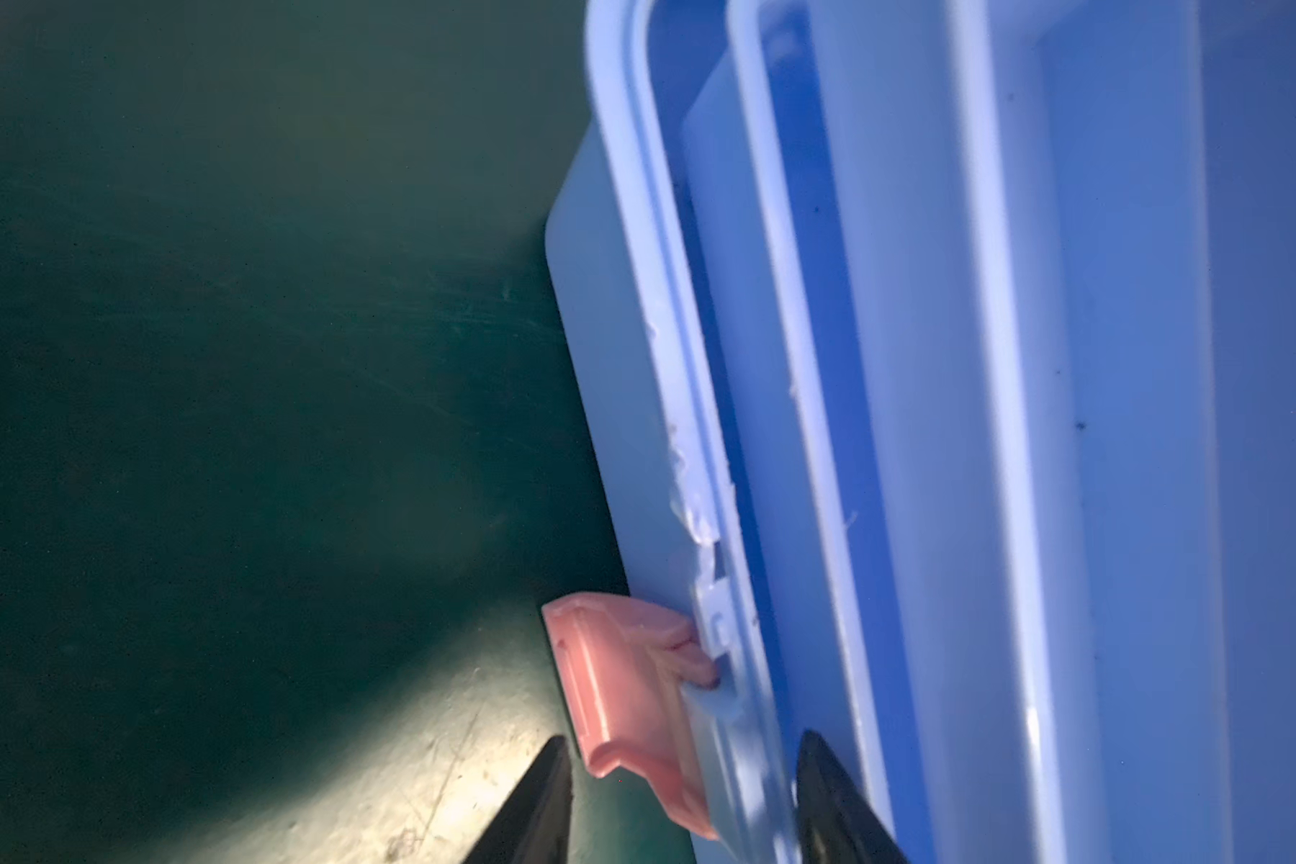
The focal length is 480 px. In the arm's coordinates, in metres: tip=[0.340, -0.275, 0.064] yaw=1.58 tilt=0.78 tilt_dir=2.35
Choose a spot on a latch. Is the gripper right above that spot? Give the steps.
Latch: pixel (605, 674)
Going straight down, the gripper lands at: (678, 739)
Error right in the image ≈ -0.001 m
Error up in the image ≈ 0.004 m
Image right, in the arm's axes = (cos(yaw), sin(yaw)) = (cos(1.58), sin(1.58)) = (-0.009, 1.000)
Image up, in the arm's axes = (-sin(yaw), cos(yaw)) = (-1.000, -0.009)
Move = error right * image right + error up * image up = -0.001 * (-0.009, 1.000) + 0.004 * (-1.000, -0.009) = (-0.004, -0.001) m
Target = tip + move = (0.340, -0.275) + (-0.004, -0.001) = (0.336, -0.276) m
Length of the move = sqrt((-0.004)^2 + (-0.001)^2) = 0.004 m
Lined up (within 0.02 m)? 0.004 < 0.02, so yes
